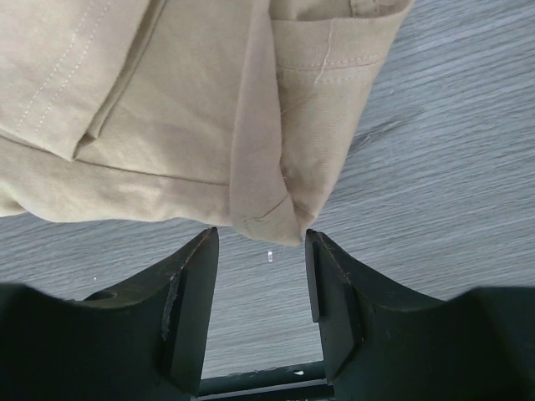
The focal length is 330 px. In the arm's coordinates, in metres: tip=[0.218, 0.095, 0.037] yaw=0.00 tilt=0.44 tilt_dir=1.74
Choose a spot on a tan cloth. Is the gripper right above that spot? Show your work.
Tan cloth: pixel (211, 112)
Where the gripper would land: (263, 236)
Offset right in the picture ≈ -0.025 m
Offset up in the picture ≈ 0.053 m
Picture right, in the arm's axes = (cos(yaw), sin(yaw)) = (cos(0.00), sin(0.00)) = (1.000, 0.000)
Picture up, in the arm's axes = (-sin(yaw), cos(yaw)) = (0.000, 1.000)
Move = offset right × picture right + offset up × picture up = -0.025 × (1.000, 0.000) + 0.053 × (0.000, 1.000) = (-0.025, 0.053) m
New position = tip + move = (0.218, 0.095) + (-0.025, 0.053) = (0.193, 0.148) m
Length of the move = √((-0.025)² + 0.053²) = 0.059 m
Lined up (within 0.02 m)? 0.059 ≥ 0.02, so no
